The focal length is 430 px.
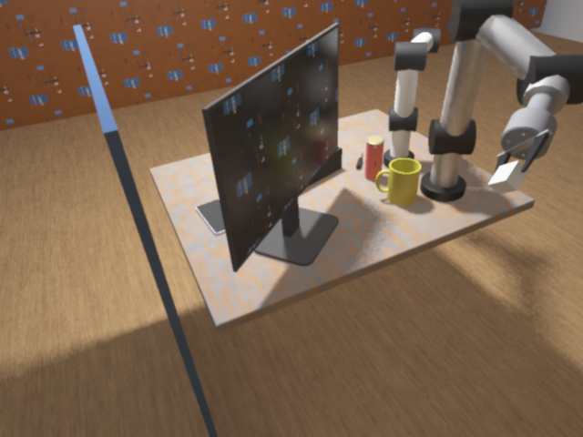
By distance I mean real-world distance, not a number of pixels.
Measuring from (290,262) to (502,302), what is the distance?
1271 mm

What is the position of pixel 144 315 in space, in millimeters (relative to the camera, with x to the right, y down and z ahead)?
(-672, 443, 1964)

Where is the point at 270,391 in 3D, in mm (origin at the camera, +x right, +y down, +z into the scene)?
(-81, 652, 1625)

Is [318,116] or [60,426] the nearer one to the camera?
[318,116]

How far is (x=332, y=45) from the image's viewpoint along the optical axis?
3.563 feet

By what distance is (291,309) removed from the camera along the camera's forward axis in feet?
6.358

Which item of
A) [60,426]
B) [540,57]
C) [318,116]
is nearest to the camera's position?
[540,57]

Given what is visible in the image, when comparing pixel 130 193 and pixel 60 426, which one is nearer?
pixel 130 193

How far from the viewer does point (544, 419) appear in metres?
1.479

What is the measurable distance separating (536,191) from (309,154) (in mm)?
2029

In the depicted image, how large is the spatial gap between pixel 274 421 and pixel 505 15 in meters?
1.403

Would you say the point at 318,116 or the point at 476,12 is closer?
the point at 476,12

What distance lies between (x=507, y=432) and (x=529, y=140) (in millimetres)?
1134

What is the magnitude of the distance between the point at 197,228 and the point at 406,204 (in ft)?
1.986

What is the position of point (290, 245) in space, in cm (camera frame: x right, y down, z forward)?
(-0.4, 7.0, 112.2)

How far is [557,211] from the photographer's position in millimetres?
2394

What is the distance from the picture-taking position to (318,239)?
1133 mm

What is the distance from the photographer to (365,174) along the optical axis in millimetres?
1370

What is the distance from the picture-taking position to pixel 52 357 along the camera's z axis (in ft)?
5.934

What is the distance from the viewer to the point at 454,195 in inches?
48.59

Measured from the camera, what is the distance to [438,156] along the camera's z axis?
1209mm

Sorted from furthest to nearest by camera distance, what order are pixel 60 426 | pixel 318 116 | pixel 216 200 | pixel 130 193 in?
pixel 60 426
pixel 216 200
pixel 318 116
pixel 130 193

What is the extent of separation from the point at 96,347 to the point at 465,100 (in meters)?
1.704
